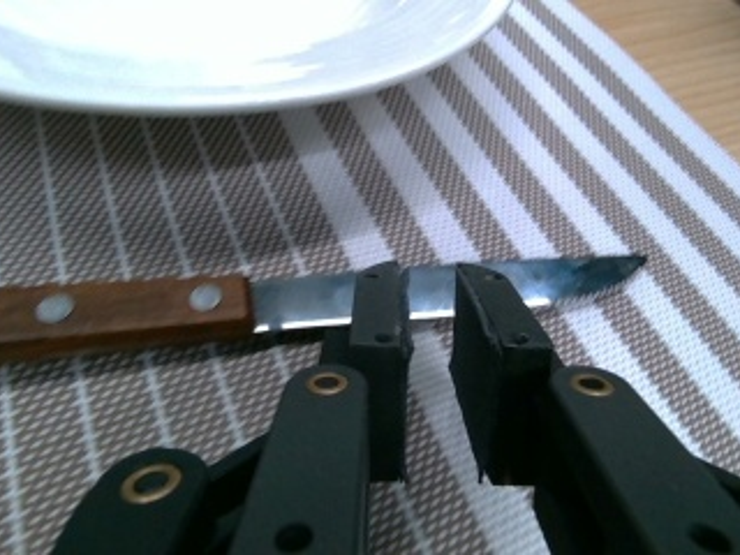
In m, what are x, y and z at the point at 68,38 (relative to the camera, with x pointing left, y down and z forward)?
(0.091, -0.073, 0.154)

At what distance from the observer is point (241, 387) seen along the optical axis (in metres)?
0.108

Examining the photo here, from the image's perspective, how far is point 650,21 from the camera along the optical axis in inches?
8.97

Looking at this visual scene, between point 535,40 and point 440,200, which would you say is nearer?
point 440,200

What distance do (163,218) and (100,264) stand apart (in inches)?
0.73

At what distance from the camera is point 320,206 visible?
138mm

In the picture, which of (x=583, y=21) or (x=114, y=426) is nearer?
(x=114, y=426)

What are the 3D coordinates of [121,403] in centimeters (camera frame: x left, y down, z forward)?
(5.0, 2.6, 10.3)

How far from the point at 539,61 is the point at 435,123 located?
0.064 meters

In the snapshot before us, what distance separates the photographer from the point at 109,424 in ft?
0.328

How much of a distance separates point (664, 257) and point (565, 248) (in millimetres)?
32

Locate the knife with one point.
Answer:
(241, 304)

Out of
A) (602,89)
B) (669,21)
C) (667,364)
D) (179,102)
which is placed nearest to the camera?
(179,102)

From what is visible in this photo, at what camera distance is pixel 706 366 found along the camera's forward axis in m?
0.128

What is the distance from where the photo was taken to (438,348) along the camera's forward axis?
0.107m

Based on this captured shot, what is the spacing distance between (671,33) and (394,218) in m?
0.184

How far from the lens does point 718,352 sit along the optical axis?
0.430 ft

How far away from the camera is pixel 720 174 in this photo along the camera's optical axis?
17.2cm
